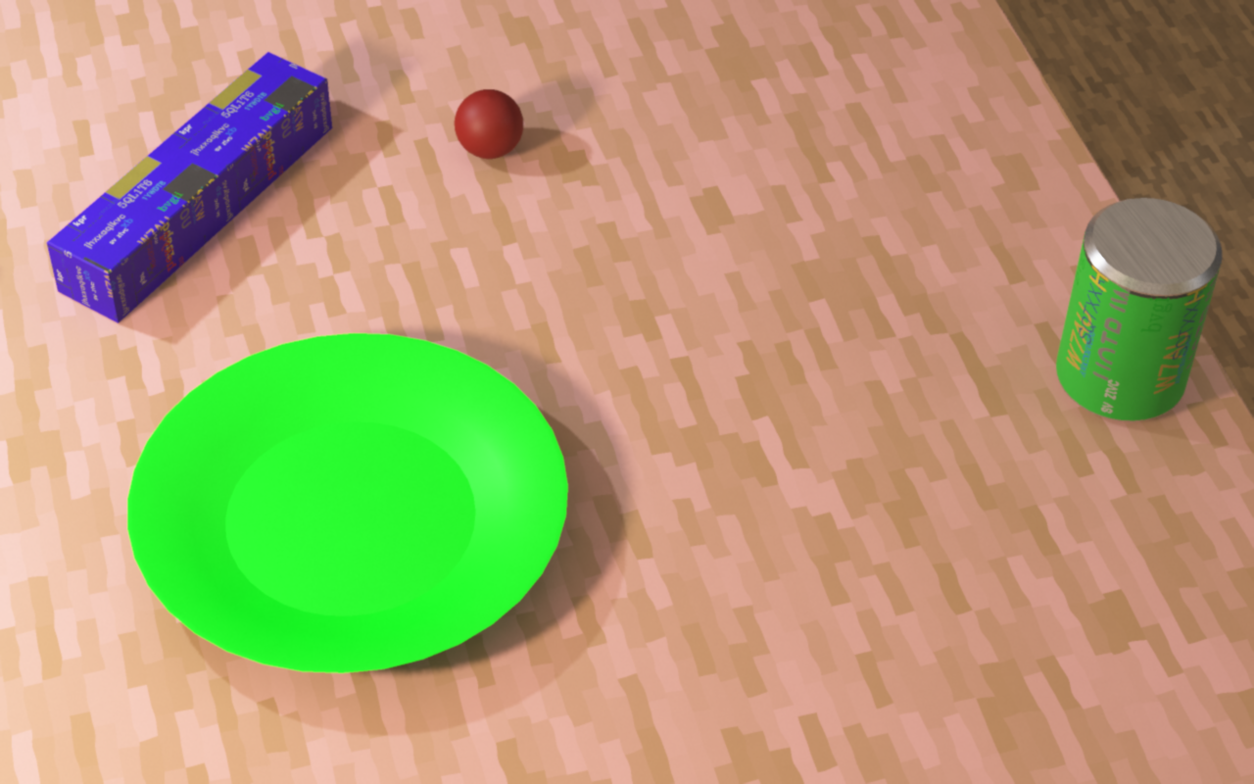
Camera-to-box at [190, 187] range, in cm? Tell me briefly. Its depth is about 141 cm.
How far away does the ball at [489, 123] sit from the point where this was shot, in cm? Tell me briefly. I'd estimate 146 cm.
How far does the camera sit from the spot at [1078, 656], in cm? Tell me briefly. The depth is 125 cm.
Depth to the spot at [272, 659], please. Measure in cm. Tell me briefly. Its depth is about 121 cm.
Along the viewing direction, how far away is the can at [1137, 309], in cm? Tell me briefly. The can at [1137, 309] sits about 128 cm away.
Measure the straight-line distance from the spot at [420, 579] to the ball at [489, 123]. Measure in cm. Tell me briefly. Just about 33 cm.
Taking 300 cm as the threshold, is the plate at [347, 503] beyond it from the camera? no
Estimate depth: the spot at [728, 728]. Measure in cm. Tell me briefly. Depth: 121 cm.
